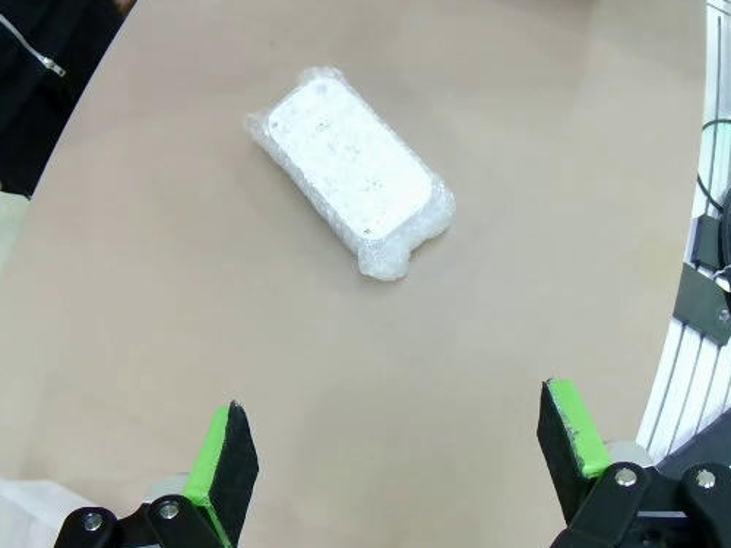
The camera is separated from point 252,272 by 16.8 in.
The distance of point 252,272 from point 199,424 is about 5.3 in.
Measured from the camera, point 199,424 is 16.1 in away.
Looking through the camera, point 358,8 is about 18.3 in away.
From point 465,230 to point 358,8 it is 9.5 in.
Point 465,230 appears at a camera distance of 16.7 in.
